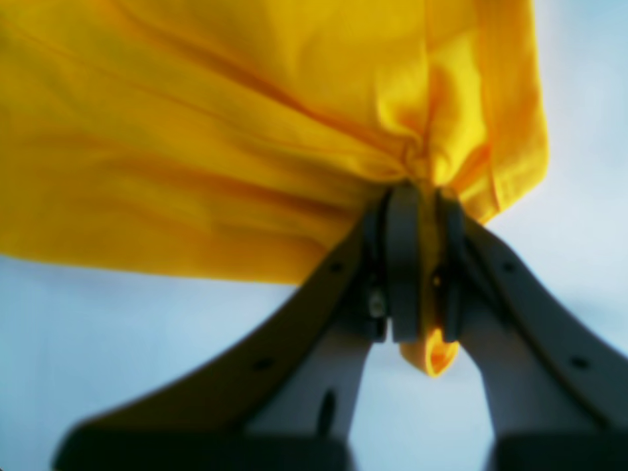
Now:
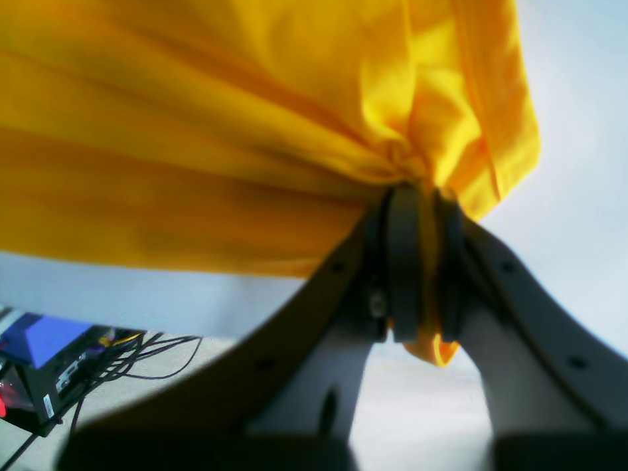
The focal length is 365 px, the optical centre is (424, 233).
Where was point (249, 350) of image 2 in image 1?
on the gripper
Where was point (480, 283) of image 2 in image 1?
on the gripper
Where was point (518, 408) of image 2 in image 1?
on the gripper
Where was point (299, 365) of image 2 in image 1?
on the gripper
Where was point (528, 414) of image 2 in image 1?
on the gripper
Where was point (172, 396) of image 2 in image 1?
on the gripper
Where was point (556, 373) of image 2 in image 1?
on the gripper
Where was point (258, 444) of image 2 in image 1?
on the gripper
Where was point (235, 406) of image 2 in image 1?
on the gripper
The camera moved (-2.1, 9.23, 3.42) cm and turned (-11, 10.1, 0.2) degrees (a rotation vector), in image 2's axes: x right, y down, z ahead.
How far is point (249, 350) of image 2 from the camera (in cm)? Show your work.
In image 1: it moves with the camera, so can't triangulate
Depth by eye ~ 6.1 cm
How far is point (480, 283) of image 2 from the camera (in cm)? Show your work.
In image 1: it moves with the camera, so can't triangulate
Depth by eye ~ 8.0 cm
